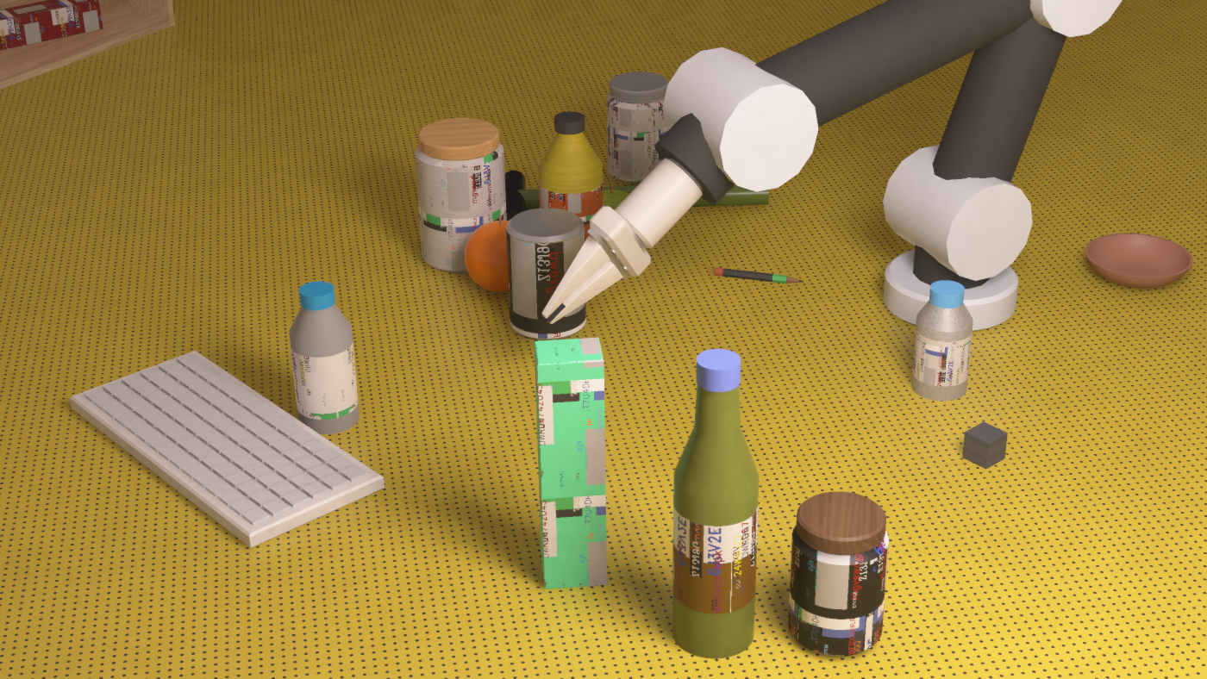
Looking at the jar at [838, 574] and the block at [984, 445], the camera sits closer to the jar.
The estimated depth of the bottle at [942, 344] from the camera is five feet.
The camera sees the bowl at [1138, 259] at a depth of six feet.
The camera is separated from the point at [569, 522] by five feet.
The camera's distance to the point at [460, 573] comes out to five feet.
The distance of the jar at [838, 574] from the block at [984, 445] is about one foot.
